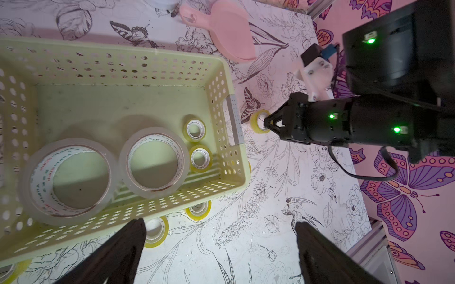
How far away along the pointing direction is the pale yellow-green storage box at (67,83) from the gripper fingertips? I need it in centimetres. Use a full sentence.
Measured along the approach axis, the fingertips are short of the pale yellow-green storage box at (67,83) by 19.2 centimetres.
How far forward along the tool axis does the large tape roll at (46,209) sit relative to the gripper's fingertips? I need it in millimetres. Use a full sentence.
The approach-axis offset between the TCP and the large tape roll at (46,209) is 67 millimetres.
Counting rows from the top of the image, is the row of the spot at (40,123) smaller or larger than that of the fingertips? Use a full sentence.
The row number is smaller for the spot at (40,123).
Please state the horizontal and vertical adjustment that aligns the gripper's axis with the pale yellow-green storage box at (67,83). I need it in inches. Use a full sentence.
Aligning the claw with the pale yellow-green storage box at (67,83) in the tool frame takes 9.2 inches to the left and 2.0 inches up.
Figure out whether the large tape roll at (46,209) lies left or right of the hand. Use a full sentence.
To grasp the large tape roll at (46,209), the jaws have to slide left.
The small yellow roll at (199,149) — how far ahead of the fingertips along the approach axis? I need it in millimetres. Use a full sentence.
The small yellow roll at (199,149) lies ahead of the gripper tips, along the gripper axis, by 198 millimetres.
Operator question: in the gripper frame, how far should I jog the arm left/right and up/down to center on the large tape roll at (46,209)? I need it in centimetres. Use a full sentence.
The in-plane displacement from the gripper axis to the large tape roll at (46,209) amounts to 20.1 centimetres to the left and 6.3 centimetres down.
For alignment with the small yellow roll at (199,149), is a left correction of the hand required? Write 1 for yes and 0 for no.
1
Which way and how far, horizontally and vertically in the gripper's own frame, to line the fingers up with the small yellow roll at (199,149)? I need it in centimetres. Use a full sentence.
Aligning the claw with the small yellow roll at (199,149) in the gripper's own frame takes 3.9 centimetres to the left and 6.4 centimetres down.
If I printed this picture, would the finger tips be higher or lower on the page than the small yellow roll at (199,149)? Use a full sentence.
The finger tips are lower in the picture.
